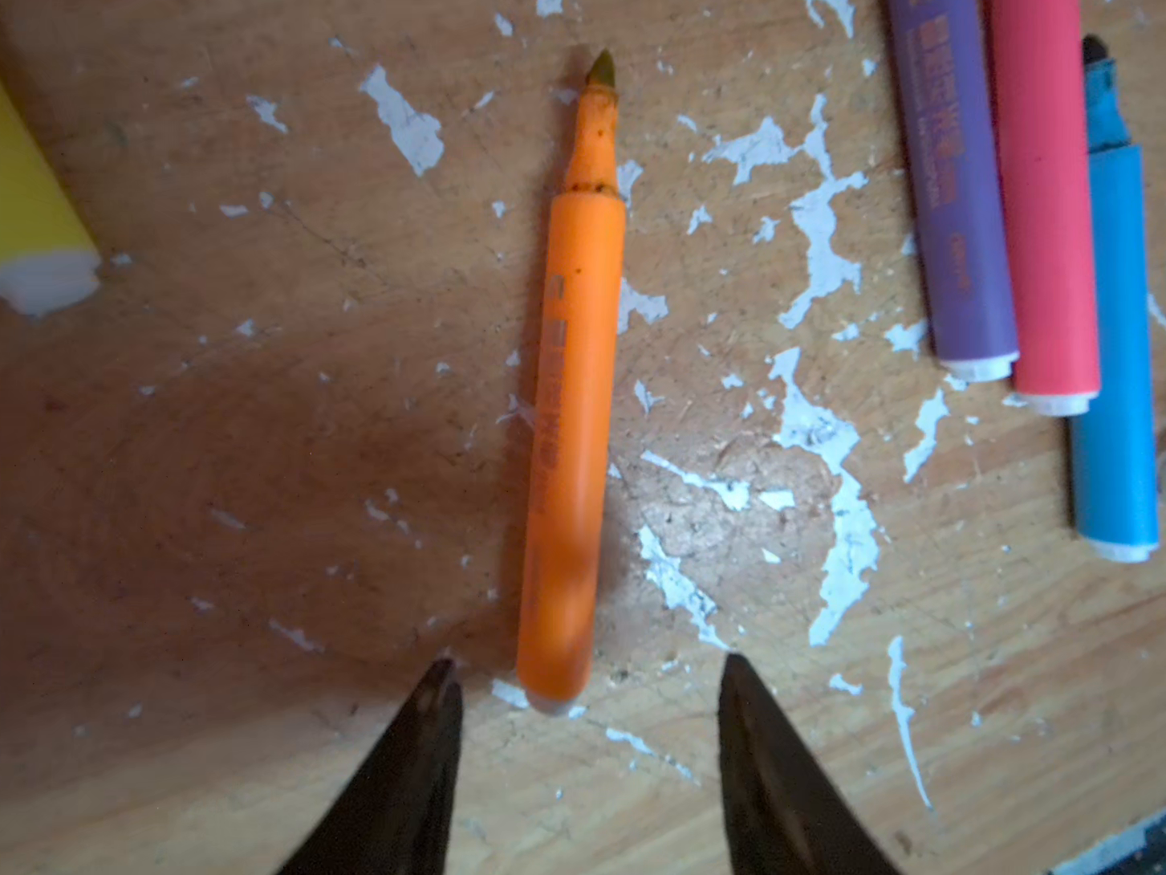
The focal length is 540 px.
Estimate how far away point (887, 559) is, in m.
0.14
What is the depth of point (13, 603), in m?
0.10
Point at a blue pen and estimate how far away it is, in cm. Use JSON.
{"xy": [1108, 432], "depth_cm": 13.7}
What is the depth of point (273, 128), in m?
0.10
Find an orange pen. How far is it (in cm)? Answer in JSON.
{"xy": [574, 395], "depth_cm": 10.5}
